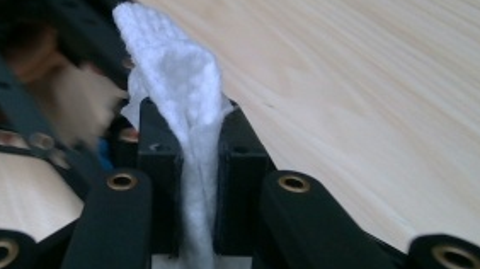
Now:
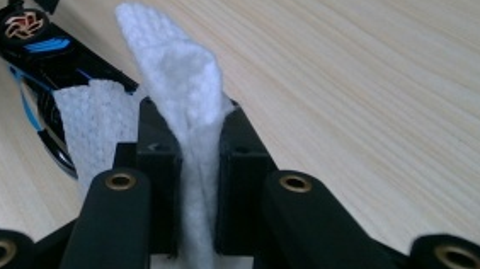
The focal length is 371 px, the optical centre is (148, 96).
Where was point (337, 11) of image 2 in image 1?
out of view
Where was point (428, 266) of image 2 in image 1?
on the gripper
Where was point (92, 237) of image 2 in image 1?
on the gripper
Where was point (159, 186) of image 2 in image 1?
on the gripper
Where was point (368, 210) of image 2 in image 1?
out of view
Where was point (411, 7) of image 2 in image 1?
out of view
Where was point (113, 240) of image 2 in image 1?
on the gripper
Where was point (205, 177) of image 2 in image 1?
moved
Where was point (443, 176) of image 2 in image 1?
out of view
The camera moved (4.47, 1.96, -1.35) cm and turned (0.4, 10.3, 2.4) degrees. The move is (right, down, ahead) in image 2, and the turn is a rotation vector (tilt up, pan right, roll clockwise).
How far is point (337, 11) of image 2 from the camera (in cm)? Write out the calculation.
In image 1: out of view, so can't triangulate
Depth by eye ≈ 25.1 cm
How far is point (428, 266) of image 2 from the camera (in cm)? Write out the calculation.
In image 1: it moves with the camera, so can't triangulate
Depth by eye ≈ 5.1 cm
